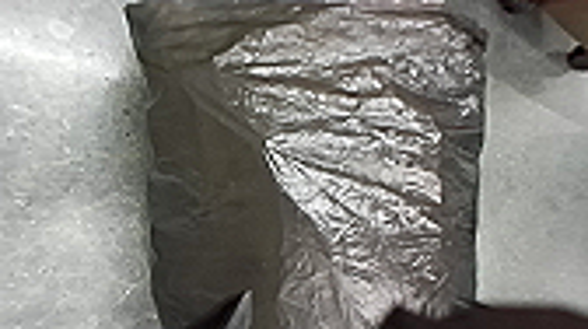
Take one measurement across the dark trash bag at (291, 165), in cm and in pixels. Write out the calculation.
Actual size ≈ 23.6 cm
Edge pixels: (154, 167), (476, 163)
Apparent size = √((476 - 154)² + (167 - 163)²) = 322 px
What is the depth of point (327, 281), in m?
0.188
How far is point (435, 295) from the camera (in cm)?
21.5
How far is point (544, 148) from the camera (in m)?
0.876
